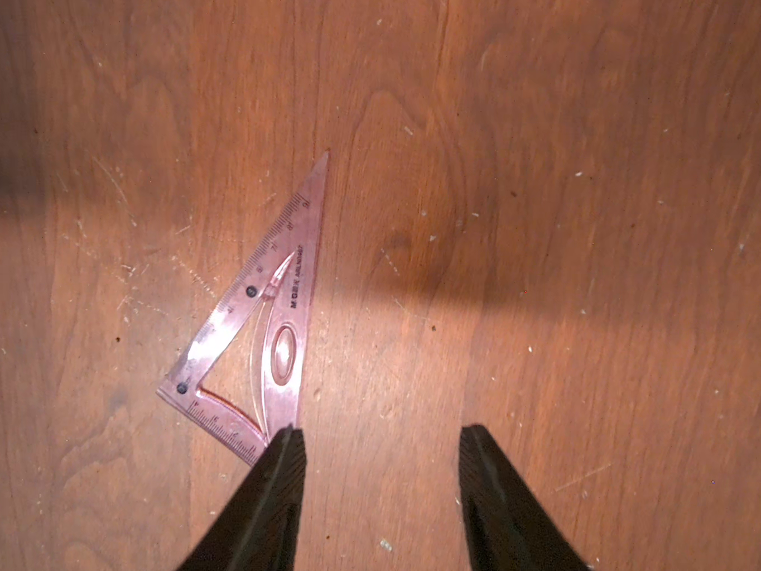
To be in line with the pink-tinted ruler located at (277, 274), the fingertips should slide 4.3 cm left.
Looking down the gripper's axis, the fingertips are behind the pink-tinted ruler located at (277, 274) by 6.0 cm.
